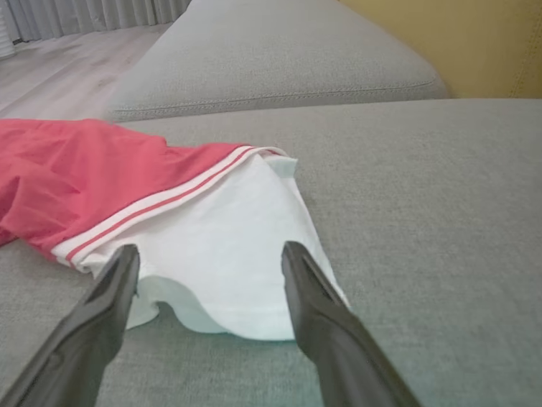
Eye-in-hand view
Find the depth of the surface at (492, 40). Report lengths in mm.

532 mm.

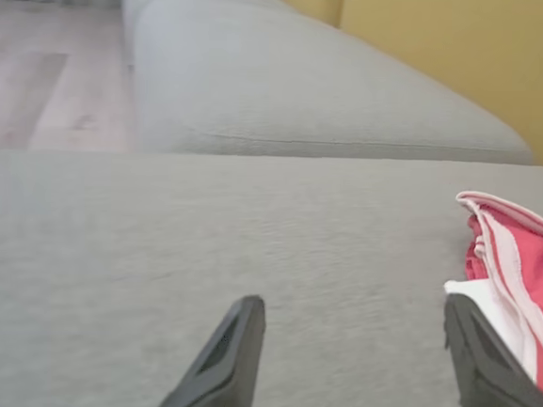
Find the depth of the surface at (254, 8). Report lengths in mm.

1283 mm.

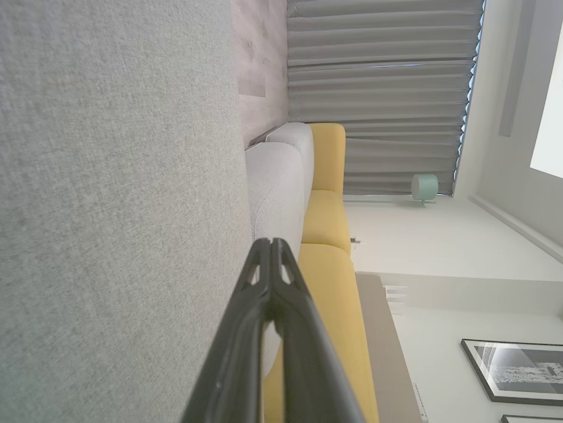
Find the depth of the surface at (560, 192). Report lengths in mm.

2338 mm.

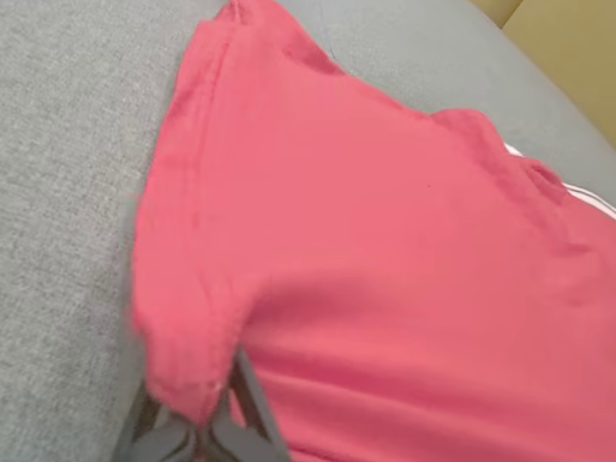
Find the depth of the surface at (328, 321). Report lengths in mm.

175 mm.

